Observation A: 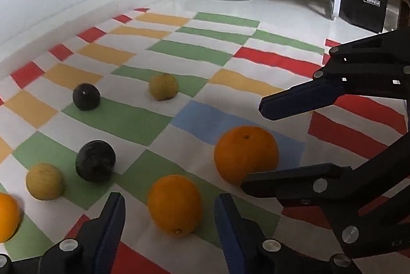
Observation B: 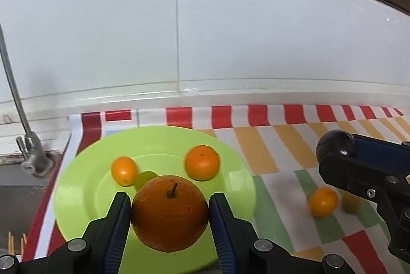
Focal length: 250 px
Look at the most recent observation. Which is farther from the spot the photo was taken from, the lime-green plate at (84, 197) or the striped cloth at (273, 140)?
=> The striped cloth
